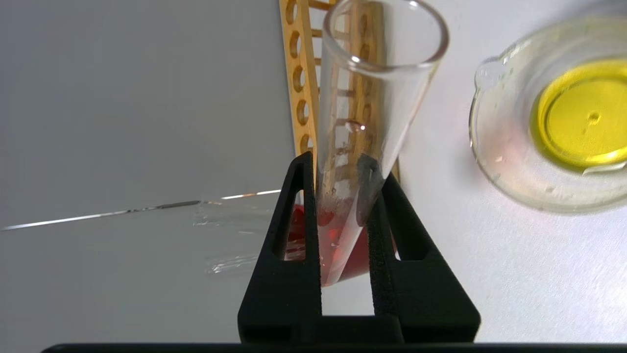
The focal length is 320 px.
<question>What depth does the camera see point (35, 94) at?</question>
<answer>0.349 m</answer>
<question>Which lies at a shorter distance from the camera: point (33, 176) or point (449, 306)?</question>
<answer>point (449, 306)</answer>
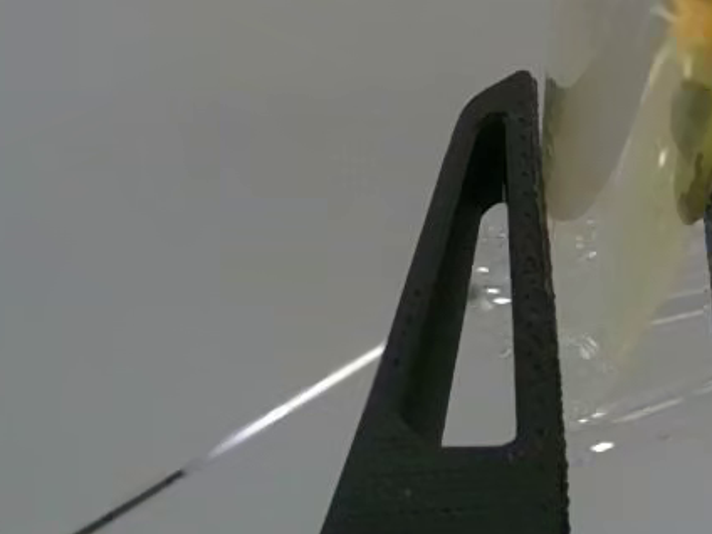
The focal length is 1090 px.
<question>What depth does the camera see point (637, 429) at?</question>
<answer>0.416 m</answer>
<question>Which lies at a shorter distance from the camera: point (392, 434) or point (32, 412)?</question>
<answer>point (392, 434)</answer>
